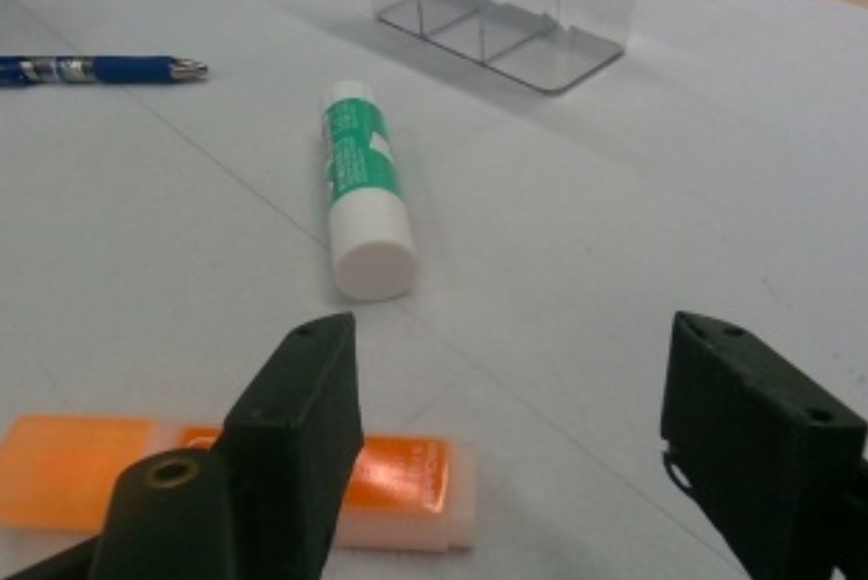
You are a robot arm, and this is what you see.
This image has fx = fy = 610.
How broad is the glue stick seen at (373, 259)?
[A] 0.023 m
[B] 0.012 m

[A] 0.023 m

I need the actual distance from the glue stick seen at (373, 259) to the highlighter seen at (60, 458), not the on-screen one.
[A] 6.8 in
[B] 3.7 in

[B] 3.7 in

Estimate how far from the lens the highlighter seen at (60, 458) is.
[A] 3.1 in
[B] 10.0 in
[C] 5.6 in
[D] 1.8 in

[C] 5.6 in

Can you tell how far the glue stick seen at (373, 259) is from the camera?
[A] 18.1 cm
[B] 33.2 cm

[A] 18.1 cm

